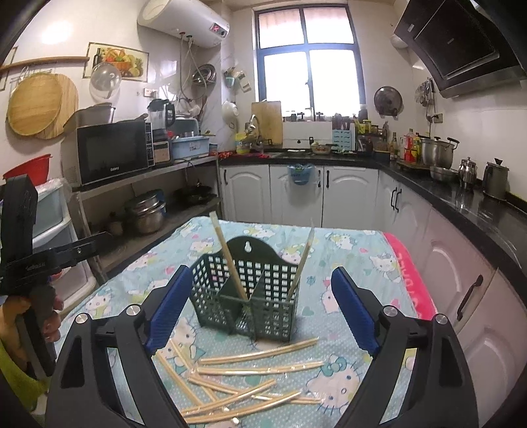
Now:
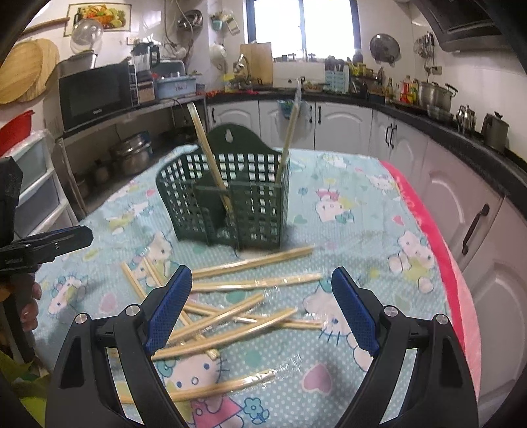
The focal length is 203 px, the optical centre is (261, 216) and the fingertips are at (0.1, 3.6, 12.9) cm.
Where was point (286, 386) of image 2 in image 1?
out of view
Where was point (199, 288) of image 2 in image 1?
[222, 372]
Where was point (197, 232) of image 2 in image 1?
[218, 323]
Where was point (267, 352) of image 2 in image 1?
[277, 420]
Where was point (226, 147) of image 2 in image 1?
[245, 256]
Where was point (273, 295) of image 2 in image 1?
[283, 379]
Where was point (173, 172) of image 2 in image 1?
[197, 273]
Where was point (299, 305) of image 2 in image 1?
[303, 387]
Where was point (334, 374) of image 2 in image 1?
out of view
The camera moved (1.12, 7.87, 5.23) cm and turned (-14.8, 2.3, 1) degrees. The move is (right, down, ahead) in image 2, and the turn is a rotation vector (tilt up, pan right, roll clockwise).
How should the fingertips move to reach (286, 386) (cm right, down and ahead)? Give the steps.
In image 1: out of view, so can't triangulate
Depth by eye ≈ 13.4 cm
Right of the camera ≈ 2.2 cm
Down from the camera ≈ 15.4 cm
From the fingertips = (right, down, depth) - fingertips = (2.2, 15.4, 13.4) - (0.1, 3.6, 12.9) = (2.1, 11.8, 0.5) cm
Is that point where the fingertips would close? no
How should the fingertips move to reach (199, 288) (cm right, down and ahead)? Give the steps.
In image 1: (222, 372)
Lens distortion: too large to triangulate
Depth by eye ≈ 22.3 cm
Right of the camera ≈ -7.4 cm
Down from the camera ≈ 8.6 cm
From the fingertips = (right, down, depth) - fingertips = (-7.4, 8.6, 22.3) - (0.1, 3.6, 12.9) = (-7.5, 5.0, 9.4) cm
Is that point where the fingertips would close? no
